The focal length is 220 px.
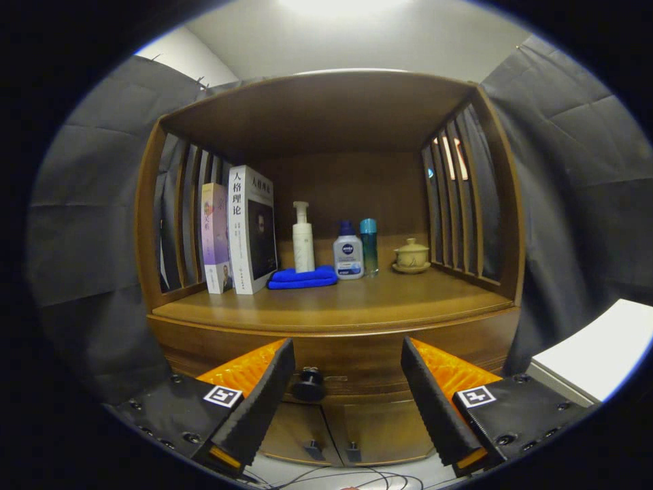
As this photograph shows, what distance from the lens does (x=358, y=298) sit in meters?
0.33

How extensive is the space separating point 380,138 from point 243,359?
0.56 m

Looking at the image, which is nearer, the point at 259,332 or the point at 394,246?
the point at 259,332

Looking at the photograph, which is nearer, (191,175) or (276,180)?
(191,175)

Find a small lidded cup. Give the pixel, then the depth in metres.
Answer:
[412,256], 0.455 metres

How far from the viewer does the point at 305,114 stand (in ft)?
1.18

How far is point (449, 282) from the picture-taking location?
0.36 metres

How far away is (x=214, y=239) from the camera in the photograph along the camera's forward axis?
39.4 cm

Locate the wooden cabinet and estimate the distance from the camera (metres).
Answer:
(503,225), 0.219 metres

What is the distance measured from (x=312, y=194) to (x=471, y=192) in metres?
0.40

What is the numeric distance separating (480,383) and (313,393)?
0.644ft

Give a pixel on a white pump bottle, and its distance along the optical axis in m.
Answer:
(303,240), 0.492 m

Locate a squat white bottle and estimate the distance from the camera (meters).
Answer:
(348, 253), 0.467 meters

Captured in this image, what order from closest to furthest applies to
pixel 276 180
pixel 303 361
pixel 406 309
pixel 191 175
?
pixel 303 361 → pixel 406 309 → pixel 191 175 → pixel 276 180

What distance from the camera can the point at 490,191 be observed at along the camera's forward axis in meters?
0.86

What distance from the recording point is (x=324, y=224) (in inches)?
23.32

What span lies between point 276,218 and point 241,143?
253 mm

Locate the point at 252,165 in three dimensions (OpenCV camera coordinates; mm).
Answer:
(-229, -274, 608)

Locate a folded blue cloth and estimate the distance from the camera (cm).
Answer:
[303, 278], 42.9 cm

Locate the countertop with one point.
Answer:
(388, 293)

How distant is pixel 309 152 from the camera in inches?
22.56

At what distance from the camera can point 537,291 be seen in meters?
0.57

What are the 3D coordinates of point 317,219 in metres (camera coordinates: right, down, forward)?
(-0.025, -0.078, 0.594)
